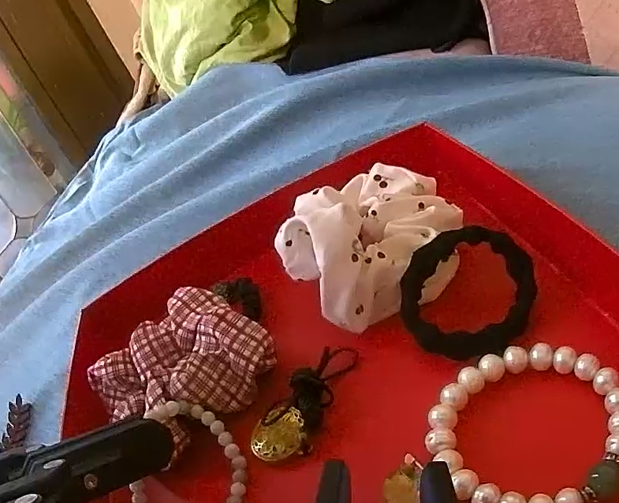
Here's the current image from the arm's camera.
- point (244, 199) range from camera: 35.7 cm.
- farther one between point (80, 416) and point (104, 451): Point (80, 416).
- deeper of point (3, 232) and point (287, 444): Point (3, 232).
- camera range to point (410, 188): 22.7 cm.
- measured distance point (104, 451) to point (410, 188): 17.3 cm.
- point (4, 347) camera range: 37.2 cm.
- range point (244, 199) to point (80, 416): 19.7 cm.
